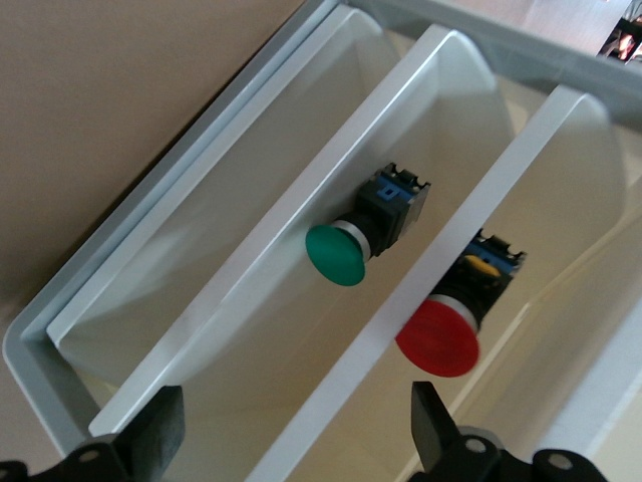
The vector from the red button at pixel column 437, row 335 to pixel column 325, row 61 has a length of 0.160 meters.
Given pixel column 16, row 121 and pixel column 282, row 108, the farther one from the lens is pixel column 282, row 108.
From the lens, pixel column 325, row 61 is about 0.220 meters away.
From pixel column 282, row 108 to the green button at pixel column 335, row 254 it is 0.088 meters.
Looking at pixel column 559, row 218 and the red button at pixel column 437, row 335, what sits nearer the lens is the red button at pixel column 437, row 335.
Seen from the camera, the green button at pixel column 335, row 254 lies at a depth of 0.196 meters.
Between pixel column 520, row 464 and pixel column 364, row 34, the greater distance from the camera belongs to pixel column 364, row 34.
The z-distance from the camera to pixel column 250, row 216 is 0.244 meters.
